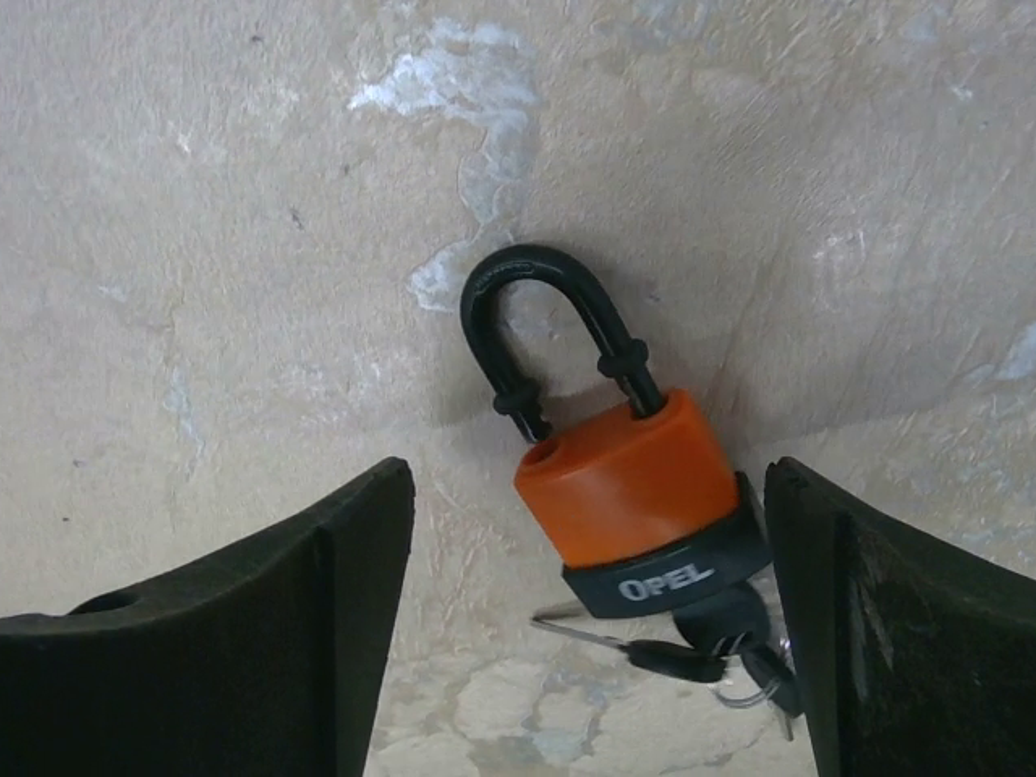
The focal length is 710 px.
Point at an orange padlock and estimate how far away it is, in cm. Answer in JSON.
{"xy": [633, 492], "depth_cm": 14.5}
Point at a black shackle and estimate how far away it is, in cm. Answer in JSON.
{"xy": [520, 263], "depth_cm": 13.6}
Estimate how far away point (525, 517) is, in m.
0.177
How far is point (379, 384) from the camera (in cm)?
15.8
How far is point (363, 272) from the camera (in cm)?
14.4
